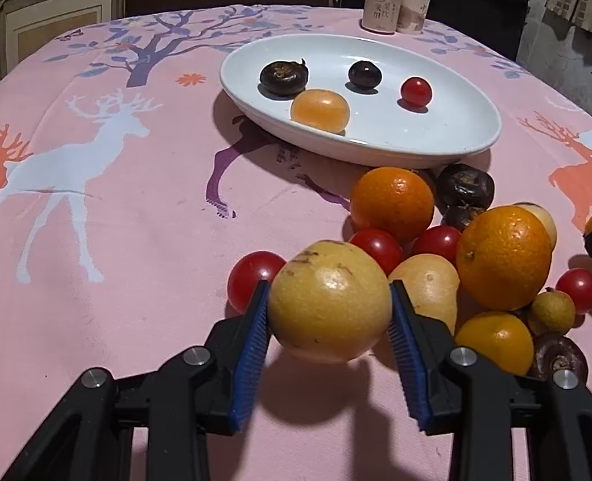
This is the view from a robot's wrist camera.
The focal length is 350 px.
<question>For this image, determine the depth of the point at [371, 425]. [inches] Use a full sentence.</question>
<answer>The z-distance from the camera to the point at [371, 425] is 5.0 in.</answer>
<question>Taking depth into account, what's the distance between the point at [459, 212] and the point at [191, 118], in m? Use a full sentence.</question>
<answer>In the real scene, the point at [459, 212] and the point at [191, 118] are separated by 0.223 m, point to point.</answer>
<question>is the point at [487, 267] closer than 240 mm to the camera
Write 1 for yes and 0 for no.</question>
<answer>1</answer>
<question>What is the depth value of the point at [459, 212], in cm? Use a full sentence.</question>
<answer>Measured from the camera, the point at [459, 212] is 18.9 cm away.</answer>
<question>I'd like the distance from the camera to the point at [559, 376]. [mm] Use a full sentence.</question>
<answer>The estimated depth of the point at [559, 376] from the camera is 61 mm.</answer>
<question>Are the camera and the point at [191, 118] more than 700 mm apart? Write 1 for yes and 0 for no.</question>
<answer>0</answer>
